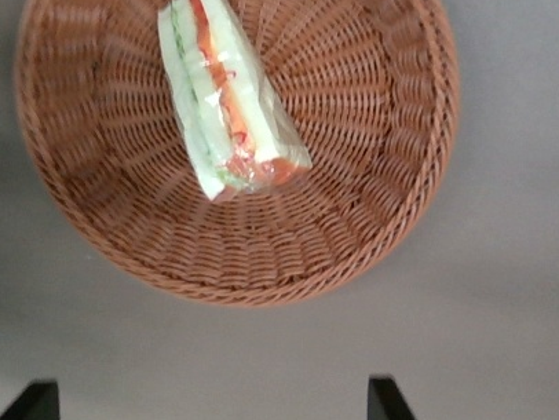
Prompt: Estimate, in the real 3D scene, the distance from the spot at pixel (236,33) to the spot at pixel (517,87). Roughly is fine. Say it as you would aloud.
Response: Twenty-one centimetres

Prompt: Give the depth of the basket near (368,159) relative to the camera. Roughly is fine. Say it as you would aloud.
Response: Forty centimetres

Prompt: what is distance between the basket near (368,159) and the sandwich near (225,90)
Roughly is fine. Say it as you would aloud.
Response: Fourteen centimetres

